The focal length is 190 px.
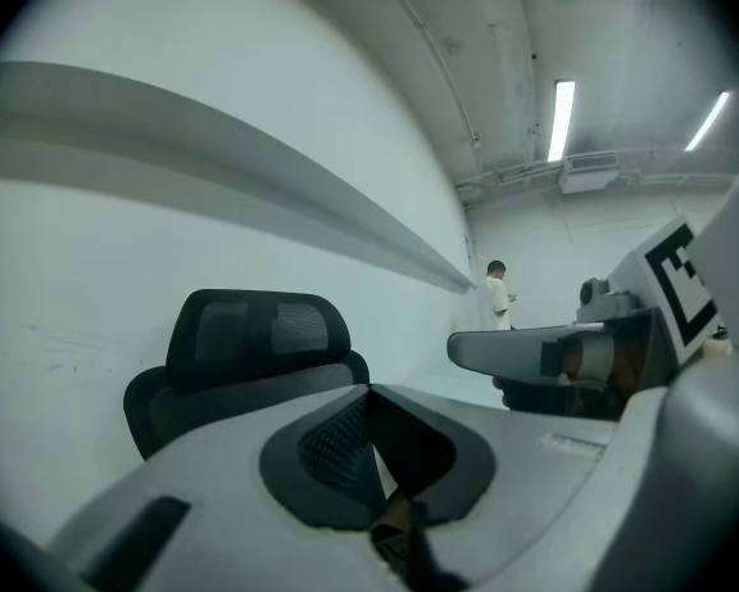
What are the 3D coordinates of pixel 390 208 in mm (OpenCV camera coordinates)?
(88, -354, 744)

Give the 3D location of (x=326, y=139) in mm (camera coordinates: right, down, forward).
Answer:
(-123, -463, 469)

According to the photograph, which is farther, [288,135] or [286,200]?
[286,200]

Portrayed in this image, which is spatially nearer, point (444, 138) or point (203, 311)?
point (203, 311)

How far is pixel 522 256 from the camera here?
2945 millimetres

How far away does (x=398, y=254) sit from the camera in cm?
114.6

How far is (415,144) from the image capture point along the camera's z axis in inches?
51.49

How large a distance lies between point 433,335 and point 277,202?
1402mm

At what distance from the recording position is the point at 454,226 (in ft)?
6.692

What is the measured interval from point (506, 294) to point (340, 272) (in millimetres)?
1666

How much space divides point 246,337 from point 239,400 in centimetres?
12.9

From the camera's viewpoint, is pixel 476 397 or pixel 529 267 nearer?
pixel 476 397

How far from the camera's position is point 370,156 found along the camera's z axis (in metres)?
0.670

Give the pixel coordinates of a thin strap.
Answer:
[391, 527]

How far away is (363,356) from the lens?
771 millimetres

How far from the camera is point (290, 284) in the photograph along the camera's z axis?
53.5cm

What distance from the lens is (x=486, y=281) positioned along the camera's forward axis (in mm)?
1738

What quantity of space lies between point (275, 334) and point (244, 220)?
12.14 inches
